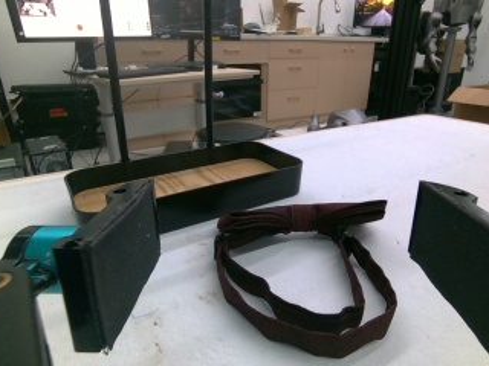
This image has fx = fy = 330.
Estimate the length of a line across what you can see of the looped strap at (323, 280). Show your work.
True span: about 9.4 cm
Opposite edges: (223, 291), (382, 274)
Span in pixels = sqrt((382 - 223)^2 + (291 - 274)^2) = 160 px
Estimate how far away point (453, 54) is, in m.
3.447
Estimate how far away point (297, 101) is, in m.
3.174
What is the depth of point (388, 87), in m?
1.439
